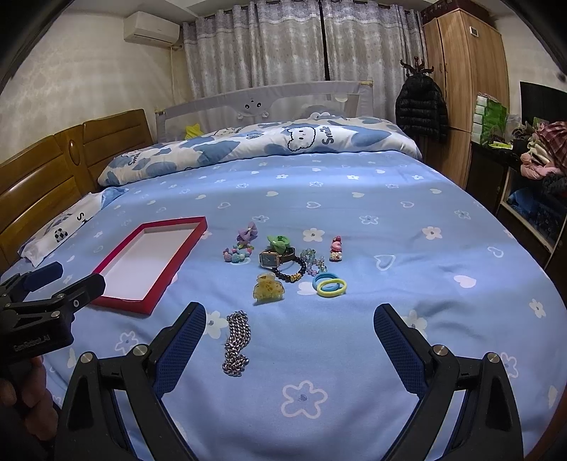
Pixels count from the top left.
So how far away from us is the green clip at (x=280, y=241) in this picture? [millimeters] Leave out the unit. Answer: 393
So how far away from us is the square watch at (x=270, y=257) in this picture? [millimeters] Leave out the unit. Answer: 346
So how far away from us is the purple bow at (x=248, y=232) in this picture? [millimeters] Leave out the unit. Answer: 417
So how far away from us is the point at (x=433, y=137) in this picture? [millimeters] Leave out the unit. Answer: 1540
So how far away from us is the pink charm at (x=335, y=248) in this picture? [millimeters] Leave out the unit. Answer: 367
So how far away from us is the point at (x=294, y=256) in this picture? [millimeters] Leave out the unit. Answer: 367
